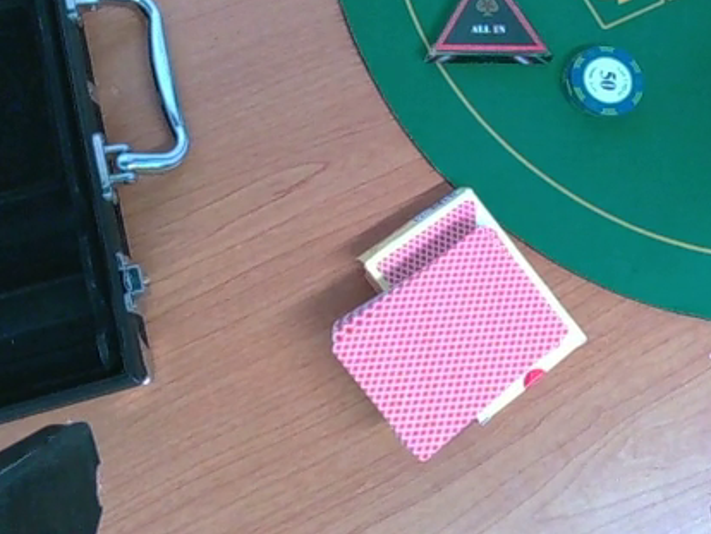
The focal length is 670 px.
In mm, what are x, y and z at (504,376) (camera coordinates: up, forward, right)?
(-48, 297, 66)

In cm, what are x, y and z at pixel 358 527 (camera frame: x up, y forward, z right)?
(-11.9, 31.5, 0.2)

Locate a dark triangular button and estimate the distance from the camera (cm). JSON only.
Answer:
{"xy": [488, 19], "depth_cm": 34.8}

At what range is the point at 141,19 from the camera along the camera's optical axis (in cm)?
35.7

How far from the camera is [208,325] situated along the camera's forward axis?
330 mm

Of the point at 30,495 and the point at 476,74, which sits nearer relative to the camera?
the point at 30,495

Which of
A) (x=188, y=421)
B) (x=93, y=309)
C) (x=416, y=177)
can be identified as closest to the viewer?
(x=93, y=309)

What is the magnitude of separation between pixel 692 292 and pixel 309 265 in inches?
7.71

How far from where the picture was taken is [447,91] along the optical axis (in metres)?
0.352

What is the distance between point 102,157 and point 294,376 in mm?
135

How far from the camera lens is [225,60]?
1.163 feet

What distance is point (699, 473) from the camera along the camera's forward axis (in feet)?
1.051

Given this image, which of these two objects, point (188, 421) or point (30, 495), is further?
point (188, 421)

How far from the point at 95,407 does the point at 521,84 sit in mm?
267

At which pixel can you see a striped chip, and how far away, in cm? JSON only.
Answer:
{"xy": [607, 79], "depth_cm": 34.3}

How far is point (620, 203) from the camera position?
1.121 feet

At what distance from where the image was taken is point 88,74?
33.8 cm

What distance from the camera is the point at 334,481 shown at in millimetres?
319
